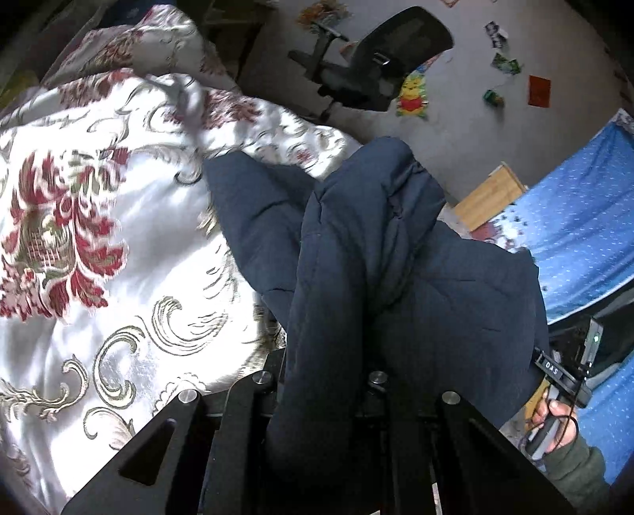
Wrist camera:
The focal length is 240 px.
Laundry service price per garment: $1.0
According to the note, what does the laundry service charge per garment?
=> $1.0
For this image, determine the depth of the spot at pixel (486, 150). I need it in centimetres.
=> 163.4 centimeters.
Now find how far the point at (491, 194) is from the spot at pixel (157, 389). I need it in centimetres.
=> 164.4 centimeters.
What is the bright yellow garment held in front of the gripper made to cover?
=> The garment is dark navy, not yellow.
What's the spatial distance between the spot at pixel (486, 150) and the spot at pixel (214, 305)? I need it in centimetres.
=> 245.9 centimeters.
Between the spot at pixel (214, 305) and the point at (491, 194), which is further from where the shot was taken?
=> The point at (491, 194).
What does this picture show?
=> A black gripper holds a dark navy garment over a bed with shiny, floral-patterned bedding, while an office chair, scattered small items on the floor, blue speckled fabric and a hand holding another device are visible around it.
